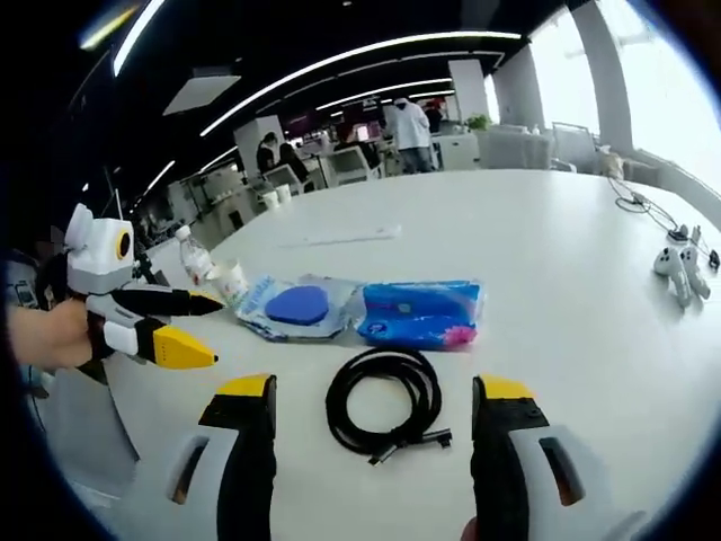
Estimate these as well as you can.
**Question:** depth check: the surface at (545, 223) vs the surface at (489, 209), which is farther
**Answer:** surface at (489, 209)

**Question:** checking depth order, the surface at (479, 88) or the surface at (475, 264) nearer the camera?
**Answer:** surface at (475, 264)

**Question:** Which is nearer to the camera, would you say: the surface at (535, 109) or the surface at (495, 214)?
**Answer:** surface at (495, 214)

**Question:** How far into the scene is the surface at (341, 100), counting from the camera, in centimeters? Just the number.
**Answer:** 414.0

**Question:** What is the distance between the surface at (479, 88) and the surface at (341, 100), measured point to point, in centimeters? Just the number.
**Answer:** 299.2

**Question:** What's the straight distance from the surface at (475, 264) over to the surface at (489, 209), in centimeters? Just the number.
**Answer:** 24.1

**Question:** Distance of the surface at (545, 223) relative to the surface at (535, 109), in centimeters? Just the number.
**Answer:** 428.5

